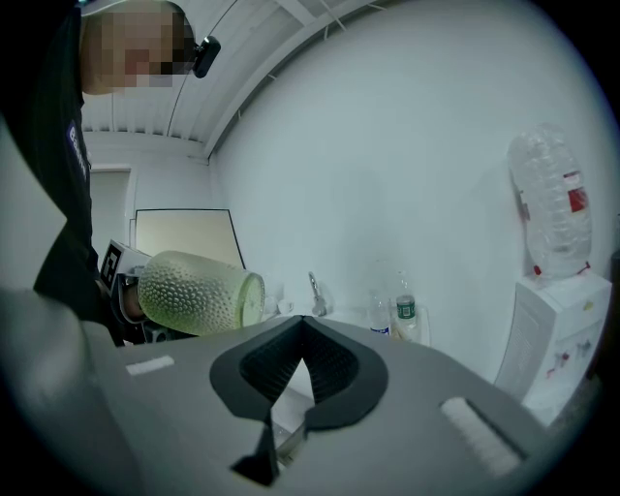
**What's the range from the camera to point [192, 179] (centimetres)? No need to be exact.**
142 centimetres.

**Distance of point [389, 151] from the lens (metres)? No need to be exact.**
0.52 metres.

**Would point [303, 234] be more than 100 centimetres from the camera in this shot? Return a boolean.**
False

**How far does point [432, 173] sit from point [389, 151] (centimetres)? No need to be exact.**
20 centimetres.

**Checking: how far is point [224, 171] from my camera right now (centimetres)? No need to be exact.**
146 centimetres.

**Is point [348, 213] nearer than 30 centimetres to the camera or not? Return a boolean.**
False

